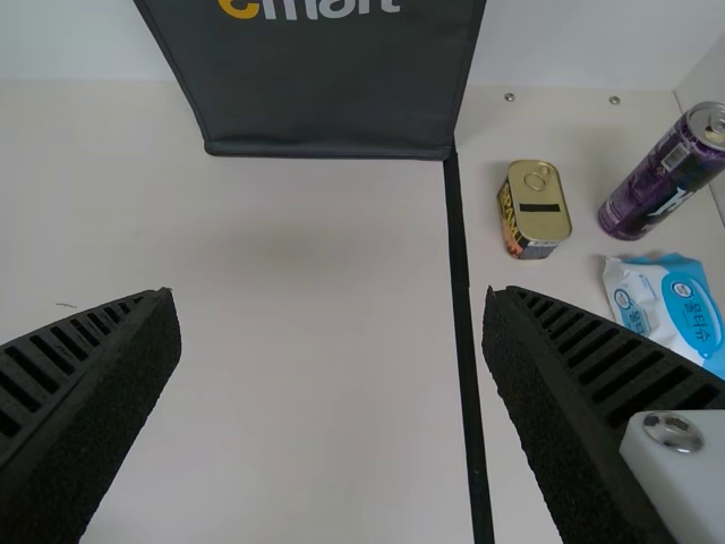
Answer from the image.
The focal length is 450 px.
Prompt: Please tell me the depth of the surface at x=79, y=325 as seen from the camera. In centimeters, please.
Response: 9.0

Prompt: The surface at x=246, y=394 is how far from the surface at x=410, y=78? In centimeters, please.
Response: 35.0

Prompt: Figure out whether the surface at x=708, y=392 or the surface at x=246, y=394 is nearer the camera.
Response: surface at x=708, y=392

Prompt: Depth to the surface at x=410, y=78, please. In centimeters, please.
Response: 44.5

